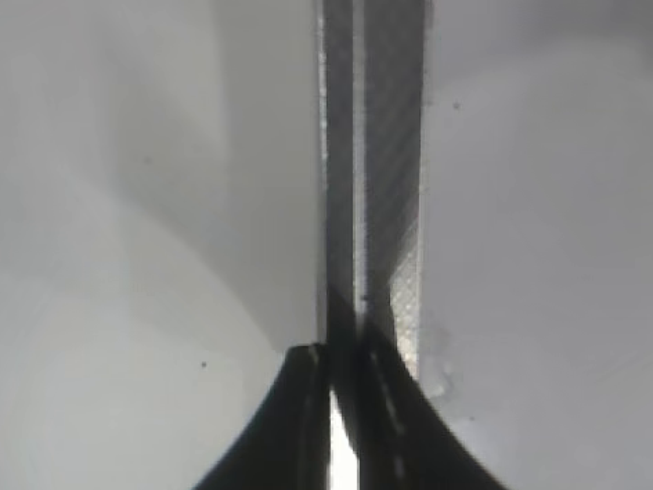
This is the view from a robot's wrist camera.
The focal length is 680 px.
The camera sees the spot at pixel (596, 371) at a depth of 149 millimetres.
Weighing the spot at pixel (343, 464) against the spot at pixel (594, 379) for camera distance, the nearer is the spot at pixel (343, 464).
The vector from the spot at pixel (343, 464) to the spot at pixel (594, 379) has a length of 61 millimetres.
Along the camera's viewing axis, the spot at pixel (179, 348) is 156 millimetres out.
Measured from the camera, the closer of the spot at pixel (578, 295) and the spot at pixel (176, 445) is the spot at pixel (578, 295).
Along the camera's viewing axis, the spot at pixel (631, 443) is 157 millimetres out.
